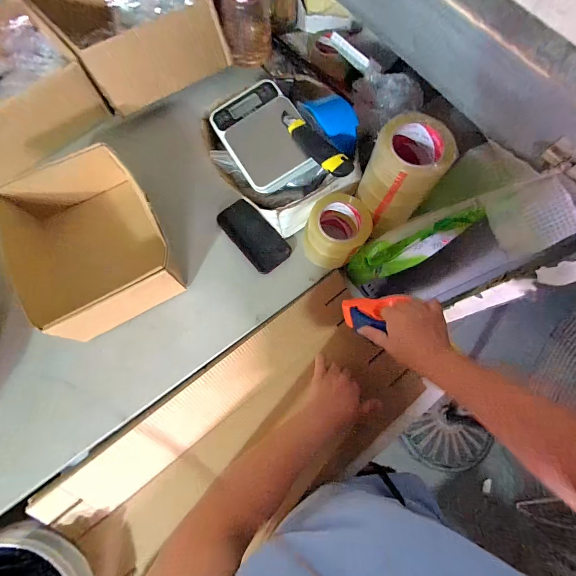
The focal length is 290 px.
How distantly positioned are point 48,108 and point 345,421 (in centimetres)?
83.0

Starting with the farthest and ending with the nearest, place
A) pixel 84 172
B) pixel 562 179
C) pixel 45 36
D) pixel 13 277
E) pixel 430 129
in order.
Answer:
1. pixel 45 36
2. pixel 84 172
3. pixel 13 277
4. pixel 430 129
5. pixel 562 179

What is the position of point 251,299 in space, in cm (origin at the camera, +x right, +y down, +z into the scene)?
(-6.8, 2.2, 53.7)

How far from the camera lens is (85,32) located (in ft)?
2.284

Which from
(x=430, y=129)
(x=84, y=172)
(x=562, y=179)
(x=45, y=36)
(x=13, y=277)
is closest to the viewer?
(x=562, y=179)

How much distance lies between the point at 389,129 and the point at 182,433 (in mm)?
616

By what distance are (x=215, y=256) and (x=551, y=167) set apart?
1.631 ft

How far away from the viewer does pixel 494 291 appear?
492 mm

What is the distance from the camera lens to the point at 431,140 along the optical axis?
44.2 centimetres

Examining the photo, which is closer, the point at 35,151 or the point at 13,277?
the point at 13,277

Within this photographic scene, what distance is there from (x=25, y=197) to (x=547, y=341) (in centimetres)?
108.1

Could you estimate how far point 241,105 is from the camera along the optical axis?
55.4 centimetres

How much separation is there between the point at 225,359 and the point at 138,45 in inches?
25.73

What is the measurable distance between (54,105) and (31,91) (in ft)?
0.138

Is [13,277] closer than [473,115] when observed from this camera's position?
No

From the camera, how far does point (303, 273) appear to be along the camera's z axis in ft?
1.860

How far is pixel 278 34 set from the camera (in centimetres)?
73.7

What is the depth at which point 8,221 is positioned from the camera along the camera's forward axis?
490mm

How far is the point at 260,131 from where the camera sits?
21.14 inches

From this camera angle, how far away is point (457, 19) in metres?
0.323

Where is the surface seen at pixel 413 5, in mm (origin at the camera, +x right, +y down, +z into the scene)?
(155, -350, 356)

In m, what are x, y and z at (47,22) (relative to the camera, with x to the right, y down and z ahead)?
(-0.493, -0.544, 0.592)

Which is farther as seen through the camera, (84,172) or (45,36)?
(45,36)
